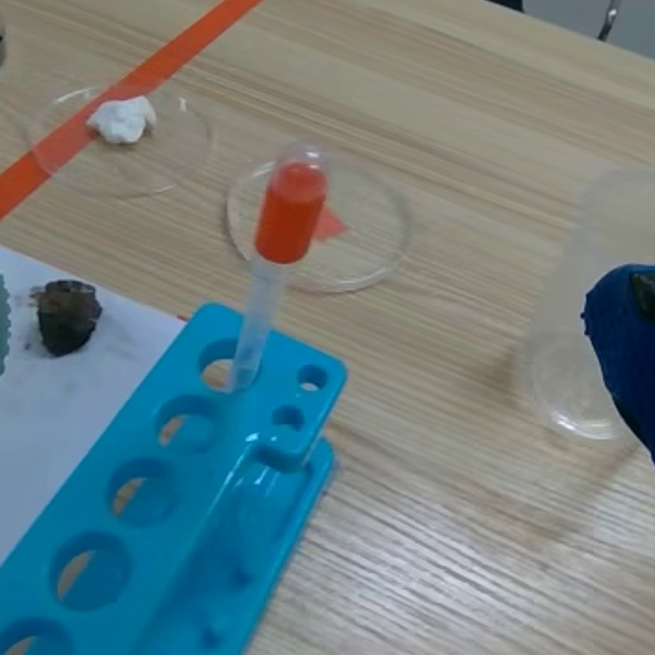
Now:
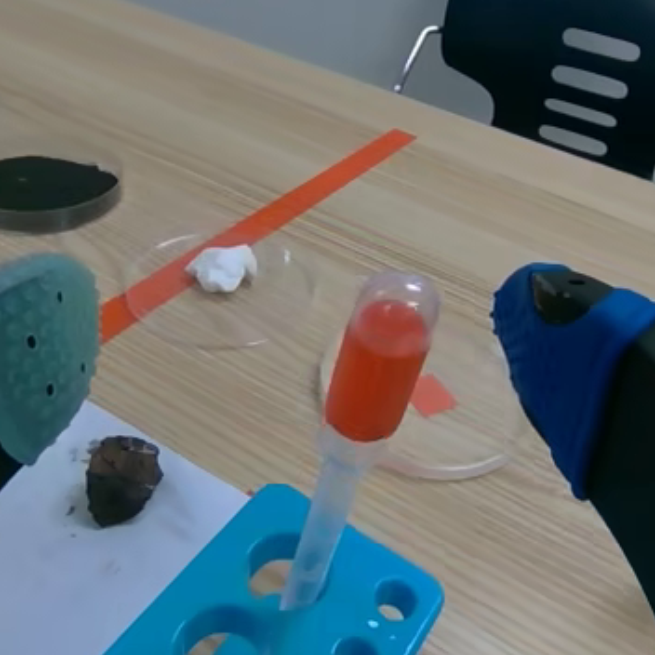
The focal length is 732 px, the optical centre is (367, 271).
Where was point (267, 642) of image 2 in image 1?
[218, 417]
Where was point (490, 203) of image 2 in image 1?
[367, 40]
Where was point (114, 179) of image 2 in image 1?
out of view
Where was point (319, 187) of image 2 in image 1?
[203, 31]
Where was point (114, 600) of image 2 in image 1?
[80, 411]
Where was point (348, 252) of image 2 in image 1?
[239, 96]
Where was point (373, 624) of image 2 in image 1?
[297, 395]
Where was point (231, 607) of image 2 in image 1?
[189, 395]
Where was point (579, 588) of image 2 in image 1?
[451, 364]
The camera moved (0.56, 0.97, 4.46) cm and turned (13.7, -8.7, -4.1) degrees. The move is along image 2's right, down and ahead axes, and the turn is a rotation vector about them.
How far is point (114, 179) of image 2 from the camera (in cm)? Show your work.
In image 1: out of view, so can't triangulate
Estimated depth ≈ 41.8 cm
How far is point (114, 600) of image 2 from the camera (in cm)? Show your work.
In image 1: (80, 411)
Lens distortion: small
Without the rotation = (80, 411) rotated by (-13.7, 8.7, 4.1) degrees = (171, 575)
Shift in x = 171 − 114 = 57 px
Pixels from centre = 171 − 367 = -196 px
Depth = (focal length × move right − pixels from centre × move ahead) / shift = (732 × 0.56 − (-196) × 4.46) / 57 = (409.92 − (-874.16)) / 57 = 1284.08 / 57 = 22.5 cm
